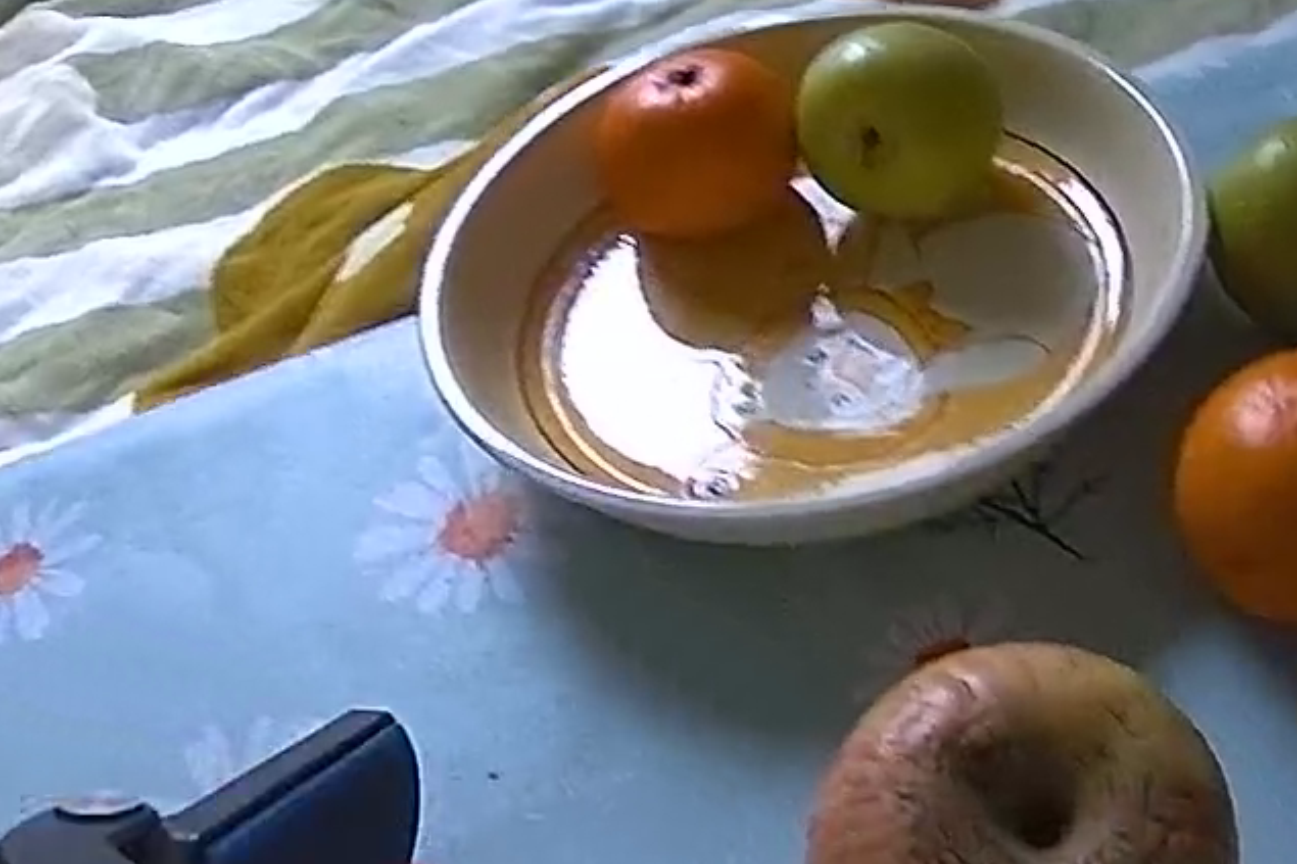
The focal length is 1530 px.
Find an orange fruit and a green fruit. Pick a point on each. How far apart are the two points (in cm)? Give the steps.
Orange fruit: at (693, 146), depth ≈ 40.2 cm
Green fruit: at (903, 115), depth ≈ 39.2 cm
Gap across the image ≈ 5.6 cm
Depth gap = 40.2 − 39.2 = 1.0 cm
Total distance = √(gap across the image² + depth gap²) = √(5.6² + 1.0²) = 5.7 cm
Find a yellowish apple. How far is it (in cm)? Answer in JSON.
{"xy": [1020, 856], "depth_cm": 22.9}
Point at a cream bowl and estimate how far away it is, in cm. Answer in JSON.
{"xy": [493, 376], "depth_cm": 38.1}
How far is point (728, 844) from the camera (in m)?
0.30
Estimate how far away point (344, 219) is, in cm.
79.8
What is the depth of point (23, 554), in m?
0.38
